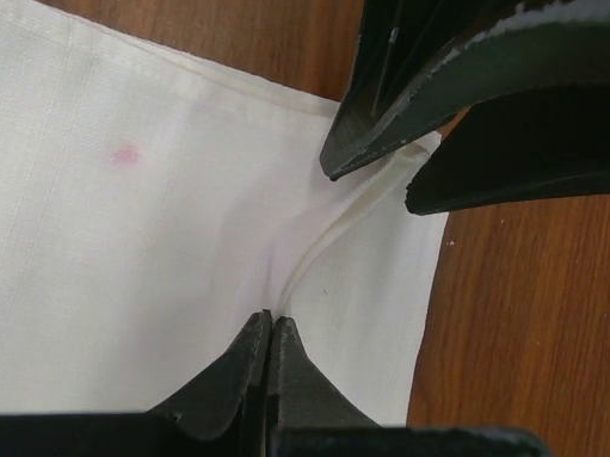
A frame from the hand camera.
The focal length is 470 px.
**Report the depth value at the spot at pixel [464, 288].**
22 cm

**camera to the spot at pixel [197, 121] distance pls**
18 cm

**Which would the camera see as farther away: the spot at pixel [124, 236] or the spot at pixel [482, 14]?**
the spot at pixel [124, 236]

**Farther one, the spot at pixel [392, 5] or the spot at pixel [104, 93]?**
the spot at pixel [104, 93]

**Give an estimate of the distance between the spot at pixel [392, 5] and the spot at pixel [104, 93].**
11 cm

